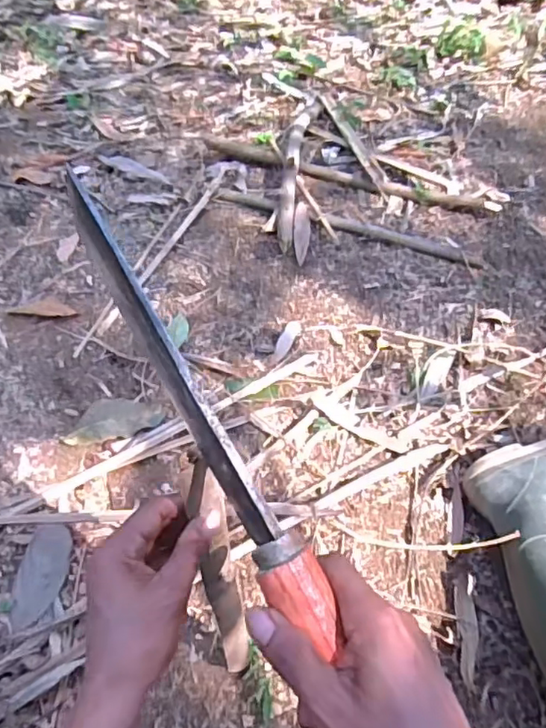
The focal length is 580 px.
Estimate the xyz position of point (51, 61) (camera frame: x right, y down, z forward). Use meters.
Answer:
(-0.638, -0.869, 1.665)

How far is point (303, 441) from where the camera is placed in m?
0.781

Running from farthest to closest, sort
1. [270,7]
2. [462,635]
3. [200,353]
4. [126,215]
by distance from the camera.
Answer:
[270,7] → [126,215] → [200,353] → [462,635]

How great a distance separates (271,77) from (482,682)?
1448 millimetres

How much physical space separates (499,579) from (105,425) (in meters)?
0.536

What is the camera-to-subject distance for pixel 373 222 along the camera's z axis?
1.115 metres

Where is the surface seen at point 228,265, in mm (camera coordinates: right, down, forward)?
(-79, -175, 1036)

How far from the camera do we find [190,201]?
45.42 inches

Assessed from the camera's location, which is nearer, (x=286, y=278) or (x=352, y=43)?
(x=286, y=278)

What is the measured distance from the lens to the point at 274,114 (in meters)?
1.450

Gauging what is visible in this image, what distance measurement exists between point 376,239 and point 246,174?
32.8cm

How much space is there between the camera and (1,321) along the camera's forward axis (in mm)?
955

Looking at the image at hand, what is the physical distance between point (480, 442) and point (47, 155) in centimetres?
110.0

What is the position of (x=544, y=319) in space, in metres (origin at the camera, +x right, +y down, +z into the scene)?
(0.450, -0.073, 0.958)

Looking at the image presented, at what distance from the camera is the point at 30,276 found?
1017 millimetres

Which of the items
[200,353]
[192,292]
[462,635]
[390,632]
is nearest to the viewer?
[390,632]

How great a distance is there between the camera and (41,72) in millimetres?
1600

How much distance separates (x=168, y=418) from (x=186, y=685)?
343 millimetres

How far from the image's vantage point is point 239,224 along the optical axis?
110.6 centimetres

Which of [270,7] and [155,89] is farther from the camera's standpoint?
[270,7]

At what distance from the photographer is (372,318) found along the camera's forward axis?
953mm

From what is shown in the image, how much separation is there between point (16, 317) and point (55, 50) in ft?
3.833

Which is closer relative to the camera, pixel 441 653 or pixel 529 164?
pixel 441 653
